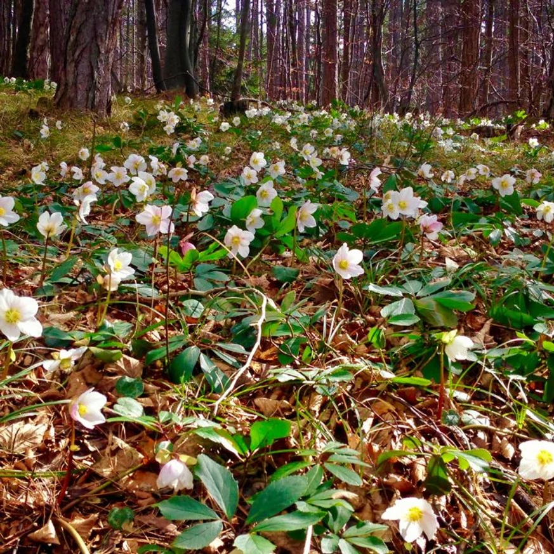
depth from camera for the broad green leaf at (290, 521)
Report lengths in centimeters. -> 88.2 cm.
What's the actual width across the white flower in shade at (413, 518)? Report lengths in centimeters. -> 6.8 cm.
How far off is the white dry stick from whoever took this picture? Report lengths in centimeters. -> 116.7 cm.
how far away is the white flower in shade at (413, 518) from the camera in this shot
Report lengths in centimeters. -> 95.7 cm.
Judging from the image, how far is the white flower in shade at (413, 518) from the broad green leaf at (290, 521)? Report lengths in centimeters. -> 17.5 cm.
